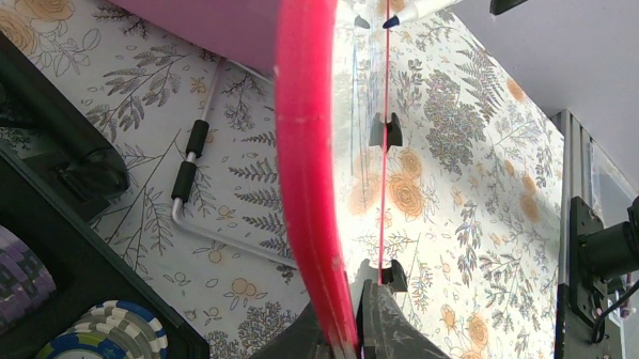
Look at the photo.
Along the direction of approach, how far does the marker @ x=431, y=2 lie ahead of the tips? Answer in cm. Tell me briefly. The approach depth from the fingertips to the marker @ x=431, y=2 is about 11.3cm.
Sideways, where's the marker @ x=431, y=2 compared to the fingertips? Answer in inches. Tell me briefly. The left/right displacement of the marker @ x=431, y=2 relative to the tool tip is 1.2in right.
